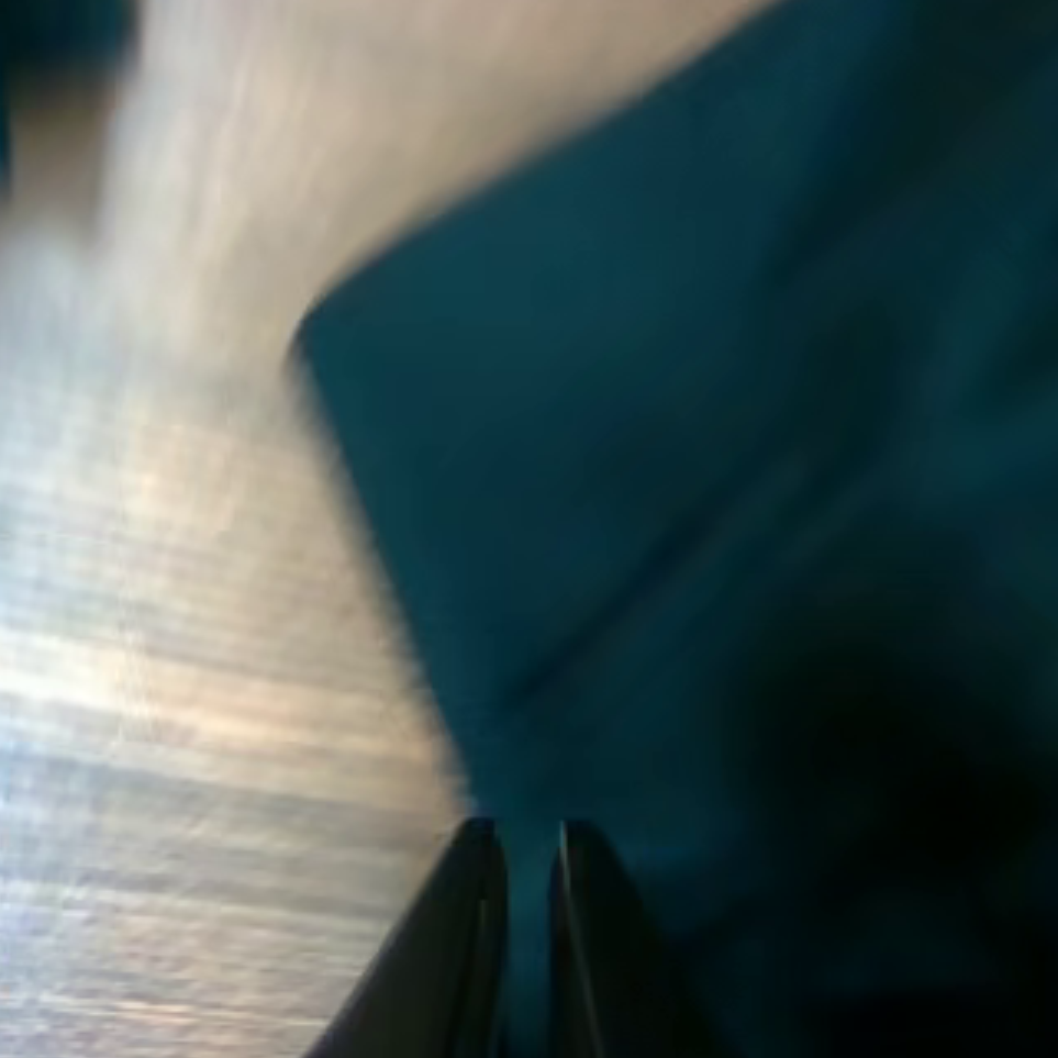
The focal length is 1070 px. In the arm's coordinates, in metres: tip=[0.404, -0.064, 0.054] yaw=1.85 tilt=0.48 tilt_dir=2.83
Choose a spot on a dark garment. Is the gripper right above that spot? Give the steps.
Dark garment: at (967, 410)
Going straight down, the gripper lands at: (406, 689)
Error right in the image ≈ 0.091 m
Error up in the image ≈ 0.042 m
Image right, in the arm's axes = (cos(yaw), sin(yaw)) = (cos(1.85), sin(1.85)) = (-0.276, 0.961)
Image up, in the arm's axes = (-sin(yaw), cos(yaw)) = (-0.961, -0.276)
Move = error right × image right + error up × image up = 0.091 × (-0.276, 0.961) + 0.042 × (-0.961, -0.276) = (-0.065, 0.076) m
New position = tip + move = (0.404, -0.064) + (-0.065, 0.076) = (0.339, 0.012) m
Length of the move = √((-0.065)² + 0.076²) = 0.100 m
Lined up (within 0.02 m)? 0.100 ≥ 0.02, so no
